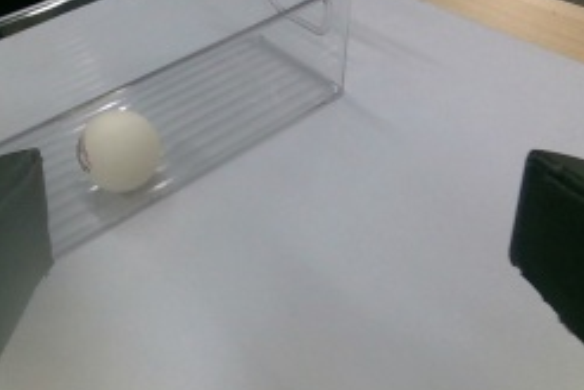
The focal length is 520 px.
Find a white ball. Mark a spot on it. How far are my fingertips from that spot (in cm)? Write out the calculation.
Where the fingertips would meet: pixel (272, 177), depth ≈ 11.2 cm
White ball: pixel (119, 148), depth ≈ 22.6 cm
Forward = object depth - fingertip depth = 22.6 - 11.2 = 11.4 cm
Right of the fingertips ≈ -5.7 cm
Down from the fingertips ≈ -0.4 cm
Distance = √(forward² + right² + down²) = √(11.4² + (-5.7)² + (-0.4)²) = 12.8 cm
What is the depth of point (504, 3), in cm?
40.3
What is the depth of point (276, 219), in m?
0.24
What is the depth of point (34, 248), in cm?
8.5
